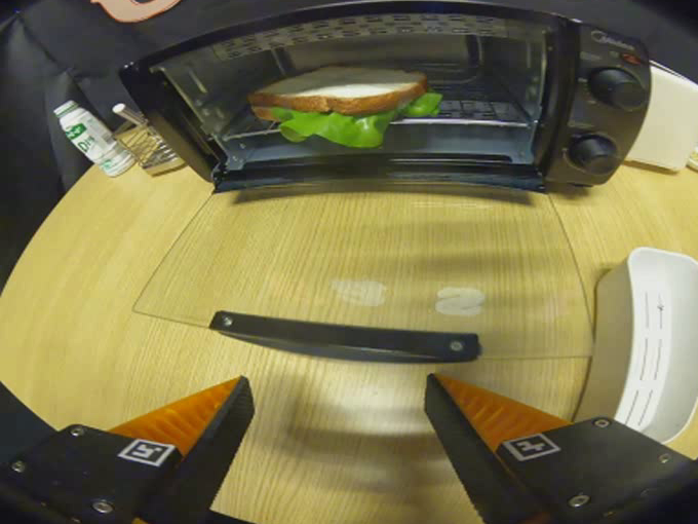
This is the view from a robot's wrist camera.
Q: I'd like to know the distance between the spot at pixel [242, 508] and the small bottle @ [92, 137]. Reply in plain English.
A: roughly 636 millimetres
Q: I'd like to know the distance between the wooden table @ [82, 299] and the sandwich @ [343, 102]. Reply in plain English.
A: roughly 369 millimetres
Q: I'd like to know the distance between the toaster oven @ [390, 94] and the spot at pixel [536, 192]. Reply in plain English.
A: roughly 151 millimetres
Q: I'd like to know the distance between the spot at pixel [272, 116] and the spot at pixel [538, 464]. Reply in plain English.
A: roughly 325 millimetres
